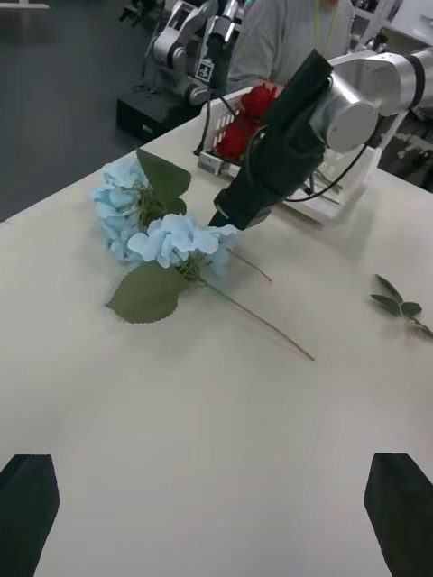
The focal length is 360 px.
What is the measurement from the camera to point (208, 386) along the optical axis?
41.8cm

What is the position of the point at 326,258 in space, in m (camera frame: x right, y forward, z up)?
(0.210, 0.665, 0.057)

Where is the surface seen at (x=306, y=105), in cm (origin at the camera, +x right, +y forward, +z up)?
(11.1, 42.4, 22.1)

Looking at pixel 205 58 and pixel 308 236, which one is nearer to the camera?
pixel 308 236

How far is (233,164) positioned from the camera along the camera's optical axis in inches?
29.51

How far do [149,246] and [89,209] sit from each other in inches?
8.08

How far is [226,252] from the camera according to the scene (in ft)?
1.723

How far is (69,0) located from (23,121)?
3049 millimetres

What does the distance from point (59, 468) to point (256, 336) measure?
0.280 metres

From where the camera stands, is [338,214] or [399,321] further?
[338,214]

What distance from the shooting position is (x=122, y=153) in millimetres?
2184

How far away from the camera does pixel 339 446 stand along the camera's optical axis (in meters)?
0.411

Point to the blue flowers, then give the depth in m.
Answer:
(152, 229), 0.443 m

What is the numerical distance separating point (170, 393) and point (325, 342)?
24.5cm

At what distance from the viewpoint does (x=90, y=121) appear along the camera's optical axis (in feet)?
7.732

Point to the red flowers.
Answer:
(251, 116)

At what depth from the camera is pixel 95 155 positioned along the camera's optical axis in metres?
2.094

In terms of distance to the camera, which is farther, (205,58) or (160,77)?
(160,77)

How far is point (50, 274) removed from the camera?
1.529ft
